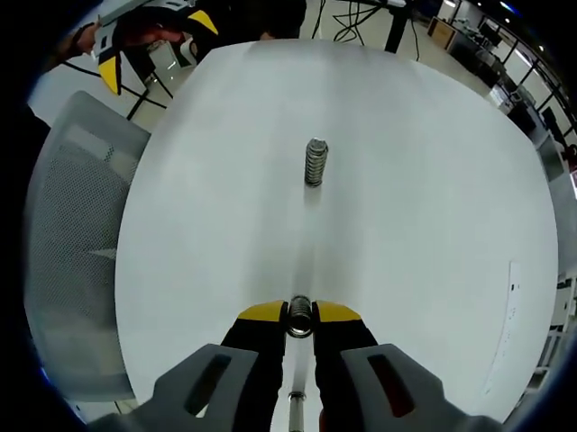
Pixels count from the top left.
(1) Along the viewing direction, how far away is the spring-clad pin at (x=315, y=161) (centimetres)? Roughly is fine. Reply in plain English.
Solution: Seen from the camera, the spring-clad pin at (x=315, y=161) lies at a depth of 13 cm.
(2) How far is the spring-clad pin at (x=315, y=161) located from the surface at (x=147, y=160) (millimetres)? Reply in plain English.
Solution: The 3D distance between the spring-clad pin at (x=315, y=161) and the surface at (x=147, y=160) comes to 231 mm.
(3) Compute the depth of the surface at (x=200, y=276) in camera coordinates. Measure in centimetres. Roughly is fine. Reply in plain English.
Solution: The camera sees the surface at (x=200, y=276) at a depth of 16 cm.
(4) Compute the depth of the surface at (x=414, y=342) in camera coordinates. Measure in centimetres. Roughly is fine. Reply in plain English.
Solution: The distance between the lens and the surface at (x=414, y=342) is 14 cm.
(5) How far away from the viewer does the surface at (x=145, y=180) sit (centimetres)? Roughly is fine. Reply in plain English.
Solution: The depth of the surface at (x=145, y=180) is 19 cm.
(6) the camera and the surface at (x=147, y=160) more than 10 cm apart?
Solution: yes
